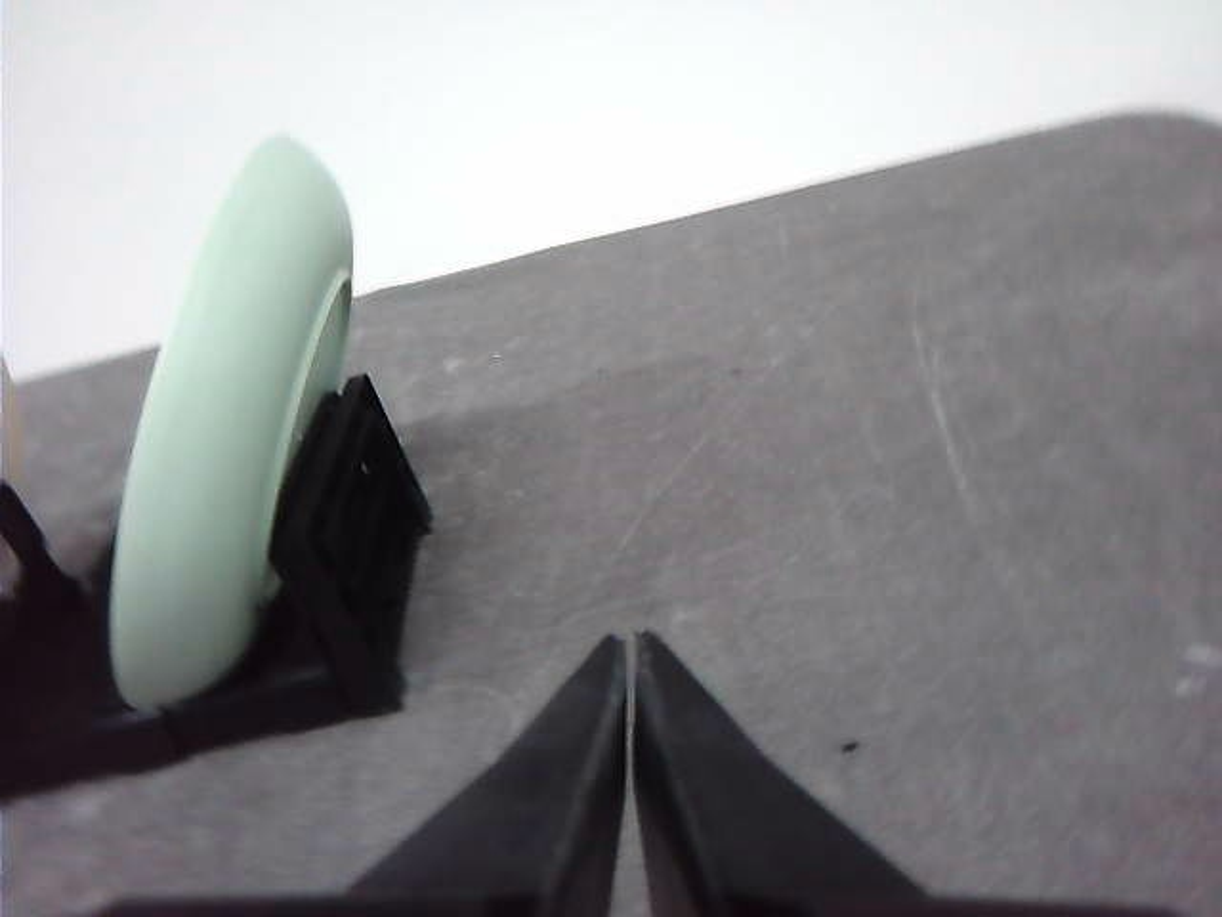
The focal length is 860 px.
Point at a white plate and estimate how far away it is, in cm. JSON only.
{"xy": [252, 354], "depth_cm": 23.2}
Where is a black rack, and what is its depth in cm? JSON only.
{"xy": [354, 516], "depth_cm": 31.5}
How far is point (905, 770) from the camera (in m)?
0.238
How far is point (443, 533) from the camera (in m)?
0.390
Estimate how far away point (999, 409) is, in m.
0.366
